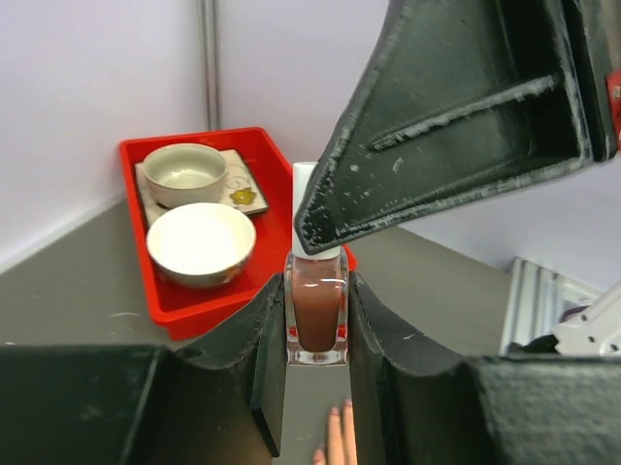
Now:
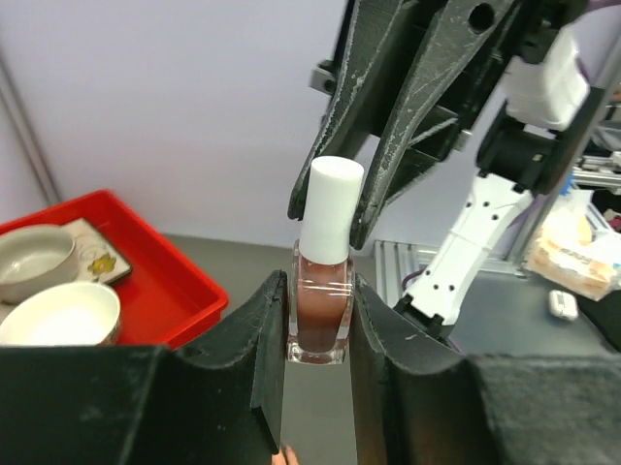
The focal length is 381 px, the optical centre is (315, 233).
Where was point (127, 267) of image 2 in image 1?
[264, 206]
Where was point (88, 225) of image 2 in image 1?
[238, 157]
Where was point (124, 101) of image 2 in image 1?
[307, 45]
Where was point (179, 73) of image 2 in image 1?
[371, 26]
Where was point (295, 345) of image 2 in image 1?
moved
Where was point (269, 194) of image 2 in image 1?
hidden
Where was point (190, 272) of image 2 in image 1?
hidden
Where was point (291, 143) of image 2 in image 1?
hidden
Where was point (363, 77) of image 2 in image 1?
moved
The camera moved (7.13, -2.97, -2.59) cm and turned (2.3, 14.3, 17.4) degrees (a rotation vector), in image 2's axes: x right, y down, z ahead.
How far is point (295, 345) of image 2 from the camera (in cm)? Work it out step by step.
In image 1: it moved, so can't triangulate
Depth by eye ≈ 12.8 cm
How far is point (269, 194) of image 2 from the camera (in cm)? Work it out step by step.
In image 1: hidden, so can't triangulate
Depth by eye ≈ 78.9 cm
